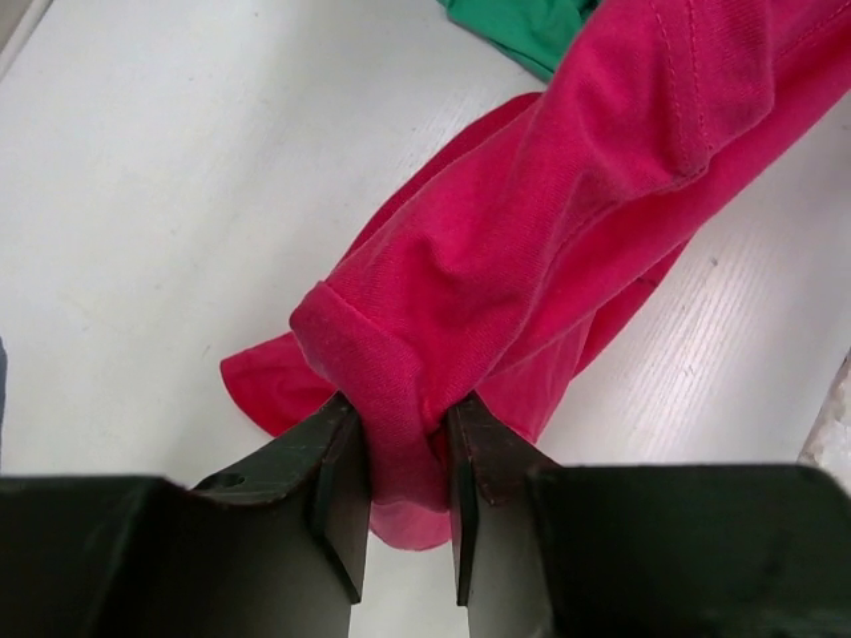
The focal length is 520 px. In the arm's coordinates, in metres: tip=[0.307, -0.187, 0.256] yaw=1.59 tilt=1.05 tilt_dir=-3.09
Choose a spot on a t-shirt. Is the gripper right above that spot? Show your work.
T-shirt: pixel (532, 253)
Going straight down, the gripper lands at: (408, 383)
Error right in the picture ≈ 0.032 m
Error up in the picture ≈ 0.026 m
Picture right, in the arm's axes = (cos(yaw), sin(yaw)) = (cos(1.59), sin(1.59)) = (-0.019, 1.000)
Picture up, in the arm's axes = (-sin(yaw), cos(yaw)) = (-1.000, -0.019)
Move = error right × picture right + error up × picture up = 0.032 × (-0.019, 1.000) + 0.026 × (-1.000, -0.019) = (-0.027, 0.032) m
Goal = tip + move = (0.307, -0.187) + (-0.027, 0.032) = (0.280, -0.155) m
Length of the move = √((-0.027)² + 0.032²) = 0.042 m
Lined up (within 0.02 m)? 0.042 ≥ 0.02, so no
